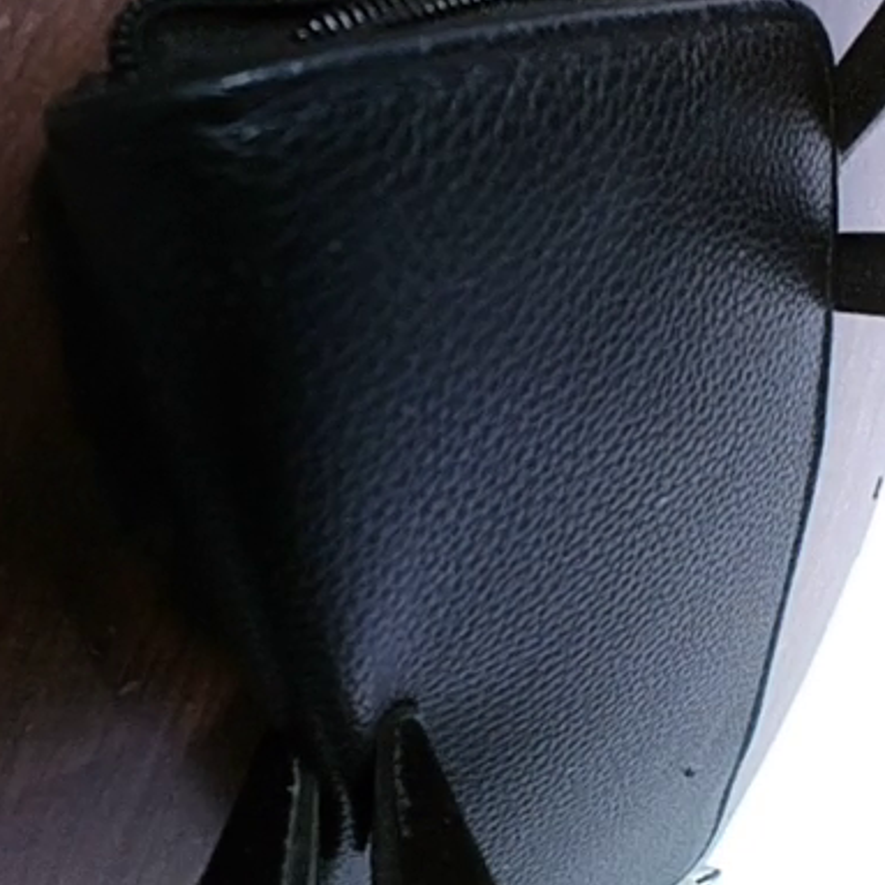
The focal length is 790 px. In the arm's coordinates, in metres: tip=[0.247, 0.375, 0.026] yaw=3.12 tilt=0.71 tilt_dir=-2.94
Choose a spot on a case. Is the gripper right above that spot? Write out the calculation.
Case: at (507, 366)
Going straight down, the gripper lands at: (345, 754)
Gap right in the picture ≈ 0.016 m
Gap up in the picture ≈ 0.052 m
Picture right, in the arm's axes = (cos(yaw), sin(yaw)) = (cos(3.12), sin(3.12)) = (-1.000, 0.022)
Picture up, in the arm's axes = (-sin(yaw), cos(yaw)) = (-0.022, -1.000)
Move = gap right * picture right + gap up * picture up = 0.016 * (-1.000, 0.022) + 0.052 * (-0.022, -1.000) = (-0.017, -0.052) m
New position = tip + move = (0.247, 0.375) + (-0.017, -0.052) = (0.230, 0.323) m
Length of the move = sqrt((-0.017)^2 + (-0.052)^2) = 0.055 m
Lined up (within 0.02 m)? 0.055 >= 0.02, so no
